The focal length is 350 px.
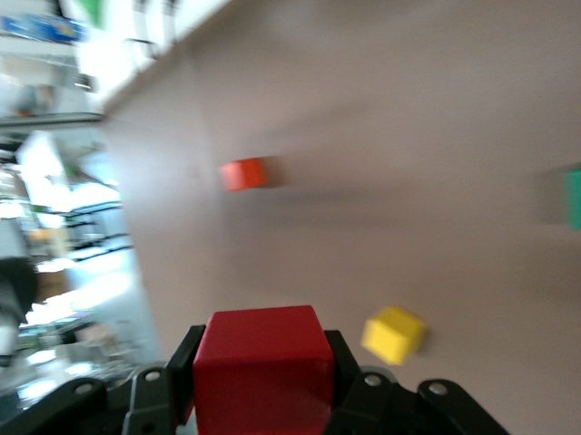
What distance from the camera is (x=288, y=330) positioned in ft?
0.482

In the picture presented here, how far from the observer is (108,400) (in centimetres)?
11.0

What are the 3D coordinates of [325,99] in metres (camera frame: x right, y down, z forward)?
(0.046, -0.169, 0.495)

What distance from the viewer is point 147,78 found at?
896 mm

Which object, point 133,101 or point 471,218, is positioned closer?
point 471,218

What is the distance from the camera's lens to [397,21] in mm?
393

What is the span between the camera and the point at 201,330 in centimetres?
15.2

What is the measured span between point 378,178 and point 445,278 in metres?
0.151

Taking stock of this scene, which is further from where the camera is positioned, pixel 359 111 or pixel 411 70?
pixel 359 111

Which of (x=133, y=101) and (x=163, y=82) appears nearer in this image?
(x=163, y=82)

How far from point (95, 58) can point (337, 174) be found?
3.475 ft

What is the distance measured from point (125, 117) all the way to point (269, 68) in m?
0.703

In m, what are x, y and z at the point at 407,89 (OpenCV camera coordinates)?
(0.132, -0.150, 0.404)

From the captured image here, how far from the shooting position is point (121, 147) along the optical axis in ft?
3.838

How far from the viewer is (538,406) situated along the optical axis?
38.2 cm

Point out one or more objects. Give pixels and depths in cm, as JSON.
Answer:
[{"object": "red block", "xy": [261, 368], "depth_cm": 12.6}]

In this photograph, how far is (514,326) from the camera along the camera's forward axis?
380mm

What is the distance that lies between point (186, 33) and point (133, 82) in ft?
1.097
